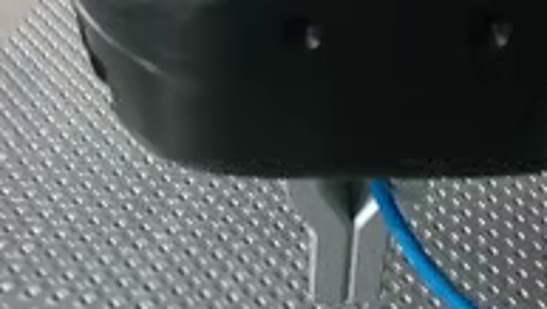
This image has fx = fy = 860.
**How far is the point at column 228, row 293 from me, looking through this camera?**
approx. 23.4 in

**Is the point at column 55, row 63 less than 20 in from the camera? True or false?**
false

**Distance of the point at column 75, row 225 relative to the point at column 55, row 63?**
approx. 9.3 in

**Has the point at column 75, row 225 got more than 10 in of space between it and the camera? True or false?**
true

